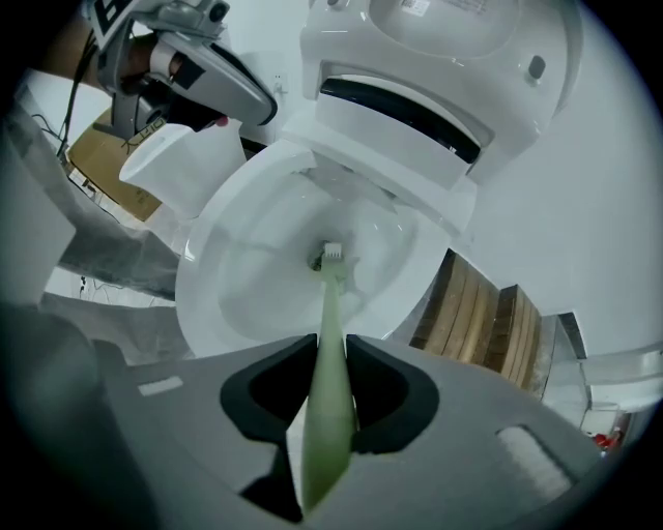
**Question:** Depth of the surface at 296,286 from the viewer? Roughly is fine. Answer in a sentence.
**Answer:** The distance between the lens and the surface at 296,286 is 375 mm.

**Question:** Give the depth of the surface at 416,342 relative to the camera. Roughly is fine. Answer in a sentence.
**Answer:** From the look of it, the surface at 416,342 is 493 mm from the camera.

**Question:** Depth comparison between the surface at 233,171 and the surface at 252,243: which is farther? Answer in a sentence.
**Answer:** Of the surface at 233,171 and the surface at 252,243, the more distant from the viewpoint is the surface at 233,171.

**Question:** distance the surface at 416,342 and the surface at 370,245
Roughly is fine. Answer in a sentence.
**Answer:** The surface at 370,245 lies at a distance from the surface at 416,342 of about 422 mm.

**Question:** I want to know how far the surface at 370,245 is from the camera. Roughly is fine. Answer in a sentence.
**Answer:** The camera sees the surface at 370,245 at a depth of 358 mm.

**Question:** Estimate depth: the surface at 324,209. Roughly is fine. Tell me briefly.
**Answer:** The surface at 324,209 sits 397 mm from the camera.

**Question:** From the camera, how far is the surface at 440,258? Roughly is fine. Answer in a sentence.
**Answer:** The range from the camera to the surface at 440,258 is 219 mm.

**Question:** So how far is the surface at 233,171 from the surface at 296,286? Roughly is fine. Answer in a sentence.
**Answer:** The direct distance between the surface at 233,171 and the surface at 296,286 works out to 705 mm.

